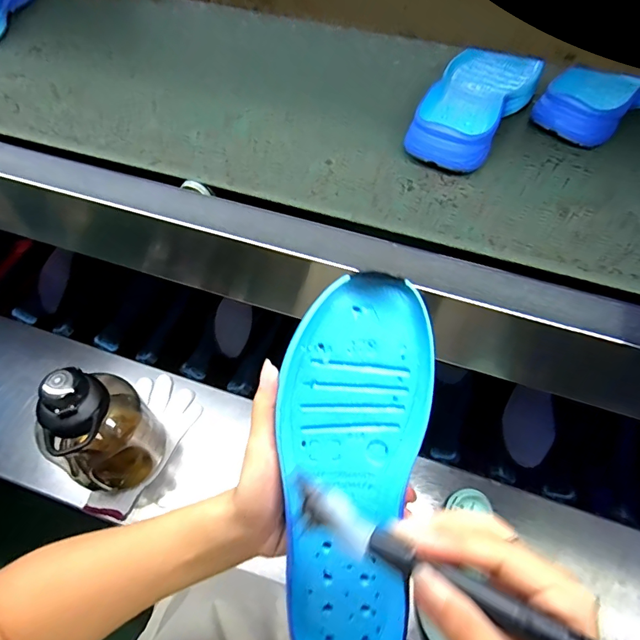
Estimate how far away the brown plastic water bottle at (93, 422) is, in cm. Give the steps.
Endpoints: (36, 436), (167, 436)
Real size ≈ 17.3 cm
Size in pixels = 167 - 36 = 131 px
Focal length ≈ 430 px
Depth = focal length × real size / size in pixels = 430 × 17.3 / 131 = 56.8 cm
